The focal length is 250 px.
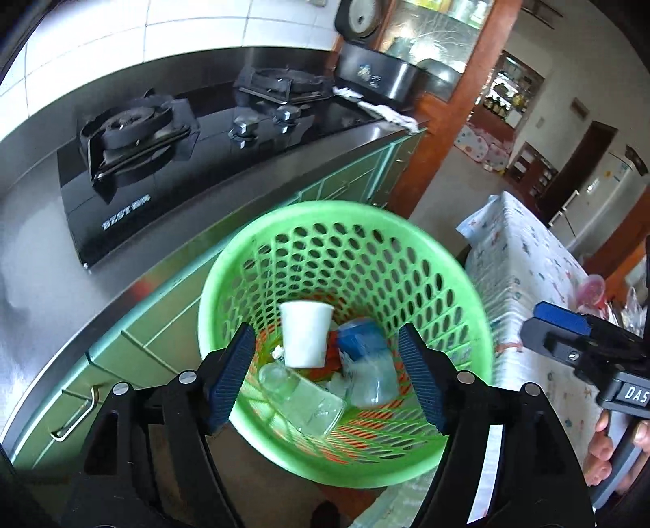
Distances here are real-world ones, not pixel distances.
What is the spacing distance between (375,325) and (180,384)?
0.930 feet

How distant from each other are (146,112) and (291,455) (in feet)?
1.680

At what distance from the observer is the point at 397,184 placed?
3.679 feet

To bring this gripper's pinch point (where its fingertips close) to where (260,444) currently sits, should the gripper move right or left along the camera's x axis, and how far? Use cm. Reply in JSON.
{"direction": "left", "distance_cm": 4.1}

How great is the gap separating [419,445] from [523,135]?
473.5cm

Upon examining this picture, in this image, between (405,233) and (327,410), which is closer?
(327,410)

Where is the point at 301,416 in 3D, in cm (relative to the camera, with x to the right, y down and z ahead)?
(-2.8, 16.4, 23.1)

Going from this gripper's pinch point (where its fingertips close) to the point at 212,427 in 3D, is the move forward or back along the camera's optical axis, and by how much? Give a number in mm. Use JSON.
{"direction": "back", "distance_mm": 70}

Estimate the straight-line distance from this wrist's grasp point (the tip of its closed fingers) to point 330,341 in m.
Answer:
0.210

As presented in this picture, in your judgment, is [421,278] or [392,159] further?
[392,159]

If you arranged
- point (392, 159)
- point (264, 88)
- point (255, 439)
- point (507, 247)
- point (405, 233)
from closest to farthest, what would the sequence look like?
point (255, 439) → point (405, 233) → point (507, 247) → point (264, 88) → point (392, 159)

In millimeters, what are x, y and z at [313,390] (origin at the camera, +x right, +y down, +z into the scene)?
(-16, 141, 252)

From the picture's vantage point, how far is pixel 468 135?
301.8 cm

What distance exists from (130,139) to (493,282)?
0.634m

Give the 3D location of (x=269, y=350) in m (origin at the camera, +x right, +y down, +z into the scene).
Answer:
(-0.082, 0.124, 0.330)

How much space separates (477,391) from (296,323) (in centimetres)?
25.8

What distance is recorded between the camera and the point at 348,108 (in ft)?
1.954

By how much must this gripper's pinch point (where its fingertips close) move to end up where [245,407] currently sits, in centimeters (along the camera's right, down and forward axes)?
(-5.3, 6.0, 0.7)

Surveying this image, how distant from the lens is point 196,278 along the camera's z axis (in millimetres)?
280

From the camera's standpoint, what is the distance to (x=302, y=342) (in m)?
0.301

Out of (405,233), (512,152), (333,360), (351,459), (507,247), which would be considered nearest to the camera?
(351,459)

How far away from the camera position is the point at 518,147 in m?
2.960

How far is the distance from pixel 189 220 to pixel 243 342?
20.3 cm

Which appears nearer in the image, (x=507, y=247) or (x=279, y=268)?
(x=279, y=268)

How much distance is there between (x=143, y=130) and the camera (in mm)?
273

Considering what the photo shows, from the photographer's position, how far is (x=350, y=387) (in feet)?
0.930

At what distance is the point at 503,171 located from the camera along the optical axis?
3.221m
